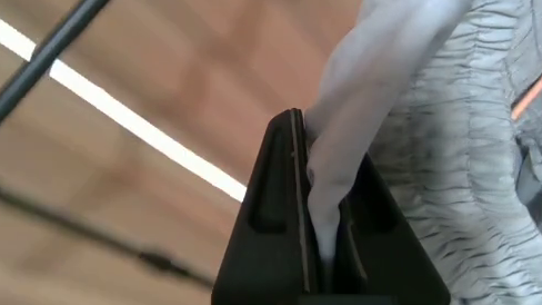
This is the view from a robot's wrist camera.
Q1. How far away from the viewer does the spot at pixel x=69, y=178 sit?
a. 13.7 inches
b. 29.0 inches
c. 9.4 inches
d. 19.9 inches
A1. b

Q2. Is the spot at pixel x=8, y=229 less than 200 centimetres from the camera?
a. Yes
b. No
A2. a

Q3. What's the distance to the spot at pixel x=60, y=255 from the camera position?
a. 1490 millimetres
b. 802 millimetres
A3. b

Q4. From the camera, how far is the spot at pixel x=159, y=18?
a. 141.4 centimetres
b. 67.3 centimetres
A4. b

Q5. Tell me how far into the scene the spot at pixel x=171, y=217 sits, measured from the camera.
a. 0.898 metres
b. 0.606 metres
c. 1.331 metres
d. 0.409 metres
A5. a

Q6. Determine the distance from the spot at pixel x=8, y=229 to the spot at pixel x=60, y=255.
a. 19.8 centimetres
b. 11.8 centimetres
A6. b

